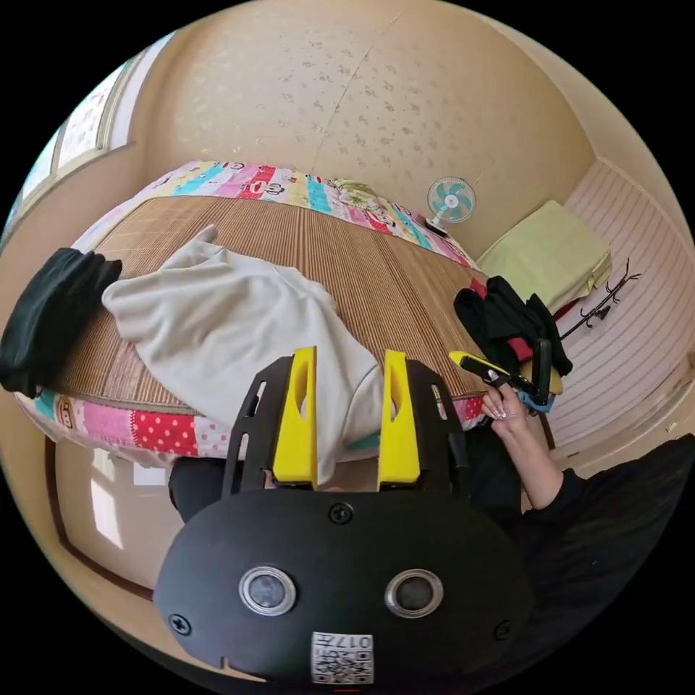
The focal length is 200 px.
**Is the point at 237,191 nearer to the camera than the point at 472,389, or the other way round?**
The point at 472,389.

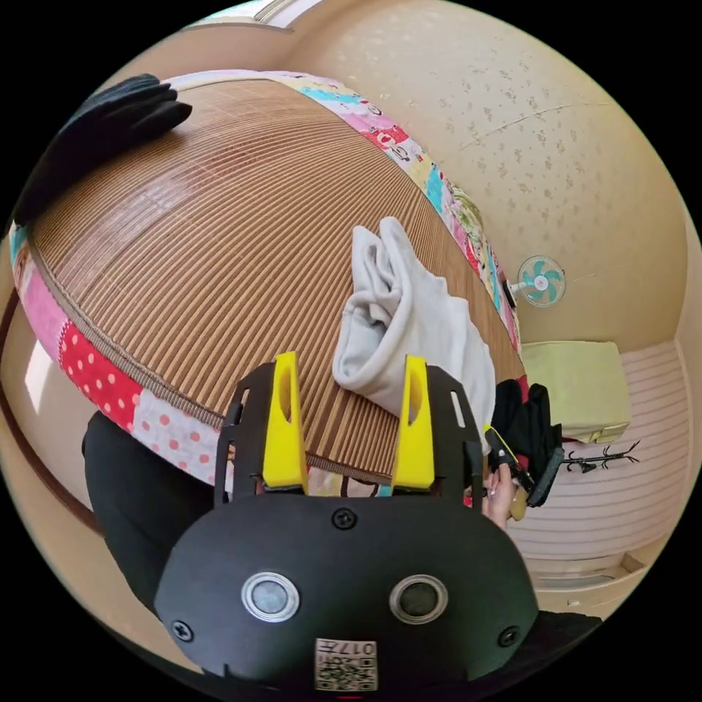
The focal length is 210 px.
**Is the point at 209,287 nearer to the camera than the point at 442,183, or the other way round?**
The point at 209,287.

